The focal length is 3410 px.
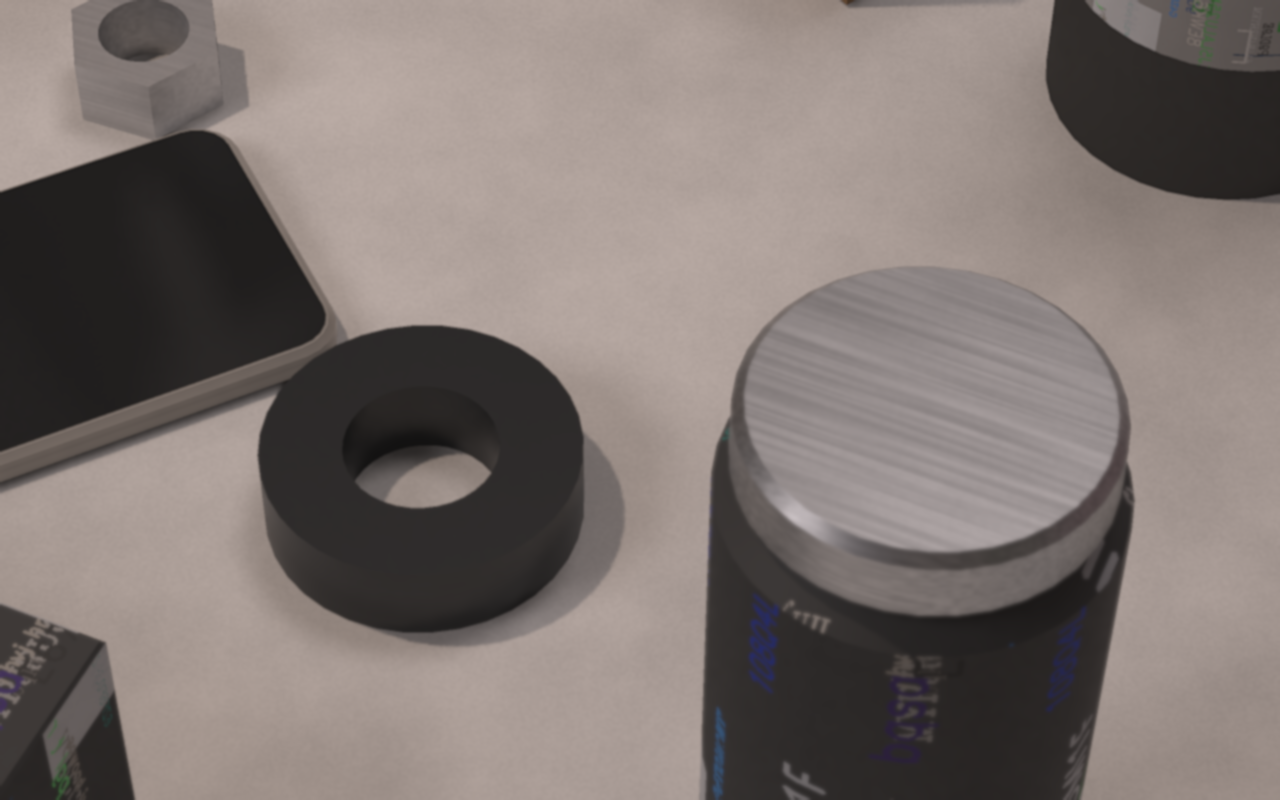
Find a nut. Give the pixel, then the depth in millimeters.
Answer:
(149,84), 762 millimeters

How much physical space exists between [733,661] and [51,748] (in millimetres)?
127

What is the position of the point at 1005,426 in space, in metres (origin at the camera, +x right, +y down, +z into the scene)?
(0.056, 0.004, 0.520)

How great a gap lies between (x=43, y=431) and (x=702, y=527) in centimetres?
13.8

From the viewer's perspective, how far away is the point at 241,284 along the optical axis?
28.91 inches

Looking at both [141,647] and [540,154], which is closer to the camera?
[141,647]

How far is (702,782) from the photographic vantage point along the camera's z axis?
1.946ft

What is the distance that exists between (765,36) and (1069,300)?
105mm

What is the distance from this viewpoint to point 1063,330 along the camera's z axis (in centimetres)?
53.3

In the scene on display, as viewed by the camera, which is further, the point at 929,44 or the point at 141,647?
the point at 929,44

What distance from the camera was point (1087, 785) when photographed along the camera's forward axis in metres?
0.661

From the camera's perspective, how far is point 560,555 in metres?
0.691

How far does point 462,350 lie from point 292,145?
0.299 feet

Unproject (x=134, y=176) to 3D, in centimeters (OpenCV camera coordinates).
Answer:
(-11.2, -4.9, 75.5)

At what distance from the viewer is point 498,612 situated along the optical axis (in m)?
0.686

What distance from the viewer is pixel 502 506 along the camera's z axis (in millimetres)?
681

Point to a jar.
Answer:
(914, 547)

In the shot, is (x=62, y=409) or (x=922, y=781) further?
(x=62, y=409)

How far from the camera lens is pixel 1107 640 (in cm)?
54.6
